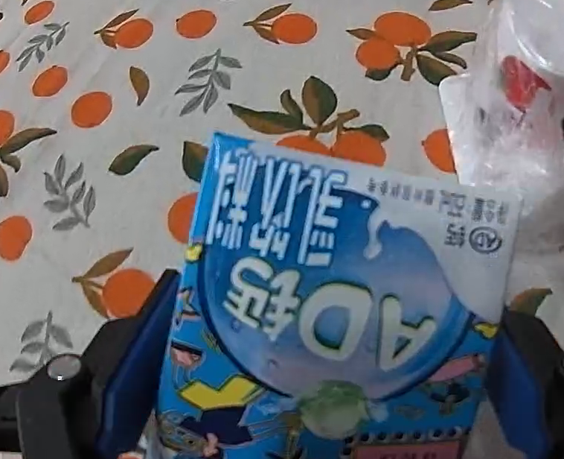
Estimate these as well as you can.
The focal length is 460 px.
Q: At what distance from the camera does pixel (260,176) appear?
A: 0.082 m
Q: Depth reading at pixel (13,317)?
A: 0.157 m
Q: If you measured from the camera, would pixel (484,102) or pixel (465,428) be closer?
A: pixel (465,428)
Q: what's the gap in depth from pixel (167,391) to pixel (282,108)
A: 0.097 m
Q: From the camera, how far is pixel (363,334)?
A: 0.083 m
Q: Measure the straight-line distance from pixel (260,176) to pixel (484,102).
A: 0.096 m
